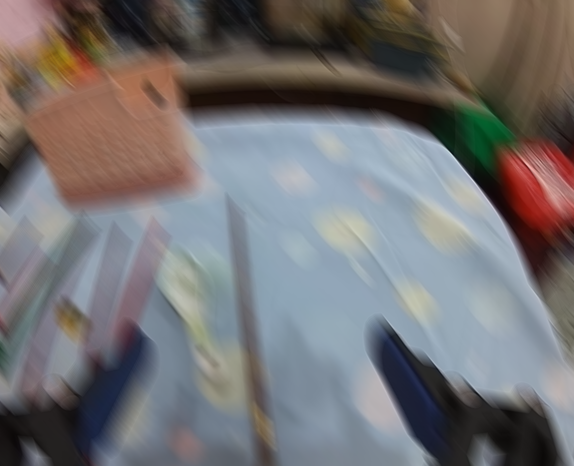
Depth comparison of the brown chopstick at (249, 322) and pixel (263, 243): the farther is pixel (263, 243).
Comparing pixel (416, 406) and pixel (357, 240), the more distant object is pixel (357, 240).
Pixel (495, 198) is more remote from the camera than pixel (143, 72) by 513 mm.
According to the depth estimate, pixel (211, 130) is 376 mm from the camera.
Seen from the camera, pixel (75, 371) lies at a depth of 162 mm.
